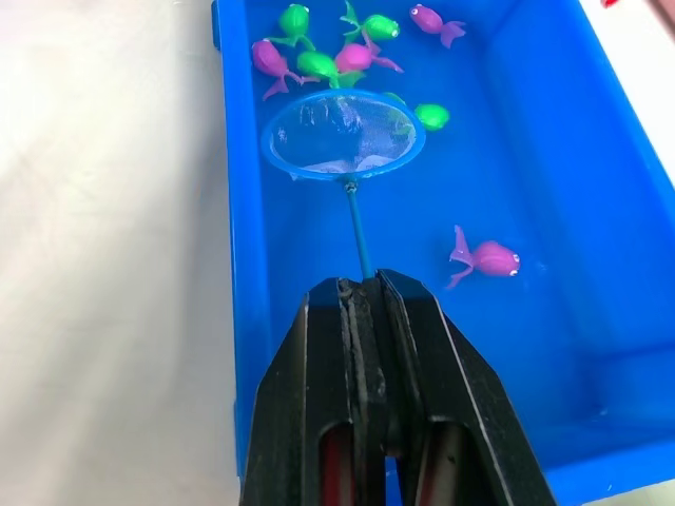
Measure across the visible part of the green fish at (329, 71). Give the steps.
Real span ≈ 3.4 cm
Edge pixels: (299, 57), (355, 84)
Span in pixels = √((355 − 299)² + (84 − 57)²) = 62 px
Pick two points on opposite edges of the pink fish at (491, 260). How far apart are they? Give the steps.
Real span ≈ 3.6 cm
Edge pixels: (450, 256), (519, 263)
Span in pixels = √((519 − 450)² + (263 − 256)²) = 69 px
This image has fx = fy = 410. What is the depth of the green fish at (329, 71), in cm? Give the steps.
Distance from the camera = focal length × real span ÷ span in pixels = 410 × 3.4 ÷ 62 = 22.5 cm
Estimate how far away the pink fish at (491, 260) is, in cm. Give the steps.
Distance from the camera = focal length × real span ÷ span in pixels = 410 × 3.6 ÷ 69 = 21.4 cm
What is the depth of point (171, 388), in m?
0.189
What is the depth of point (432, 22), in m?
0.261
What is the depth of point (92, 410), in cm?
17.8
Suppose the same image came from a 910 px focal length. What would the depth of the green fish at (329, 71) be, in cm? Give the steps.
Distance from the camera = focal length × real span ÷ span in pixels = 910 × 3.4 ÷ 62 = 49.9 cm
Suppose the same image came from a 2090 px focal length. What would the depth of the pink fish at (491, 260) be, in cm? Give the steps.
Distance from the camera = focal length × real span ÷ span in pixels = 2090 × 3.6 ÷ 69 = 109.0 cm
